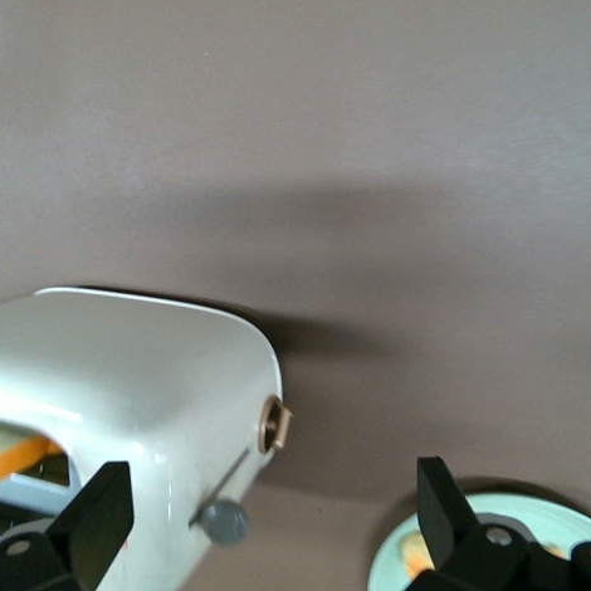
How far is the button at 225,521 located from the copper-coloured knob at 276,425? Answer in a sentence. As the crow flies, the button at 225,521 to the copper-coloured knob at 276,425 is 10.4 cm.
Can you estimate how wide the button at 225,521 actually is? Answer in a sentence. The estimated width of the button at 225,521 is 2.3 cm.
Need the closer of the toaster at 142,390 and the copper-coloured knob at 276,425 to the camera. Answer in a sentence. Comparing the toaster at 142,390 and the copper-coloured knob at 276,425, the smaller distance from the camera belongs to the toaster.
